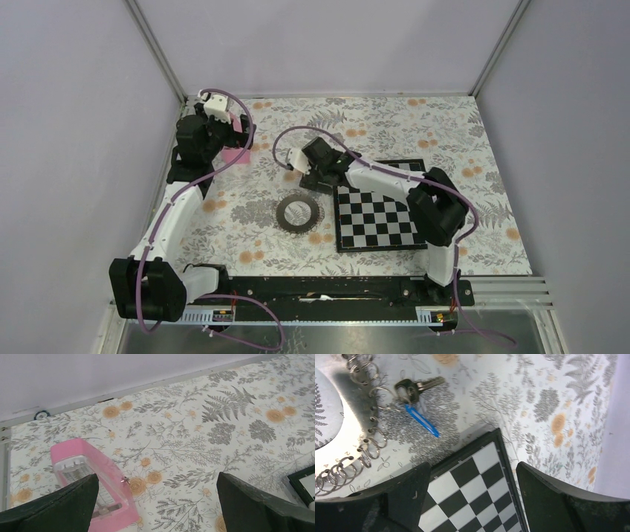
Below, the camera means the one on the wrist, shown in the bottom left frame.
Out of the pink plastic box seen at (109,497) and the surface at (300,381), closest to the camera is the pink plastic box seen at (109,497).
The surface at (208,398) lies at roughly 53.6 centimeters from the camera.
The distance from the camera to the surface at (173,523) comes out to 38.2 centimeters.
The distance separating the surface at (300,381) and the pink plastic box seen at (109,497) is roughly 55.6 centimeters.
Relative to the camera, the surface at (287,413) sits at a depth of 50.1 centimeters.
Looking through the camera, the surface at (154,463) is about 44.7 centimeters away.
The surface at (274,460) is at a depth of 43.9 centimeters.
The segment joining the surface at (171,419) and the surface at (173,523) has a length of 23.5 centimeters.
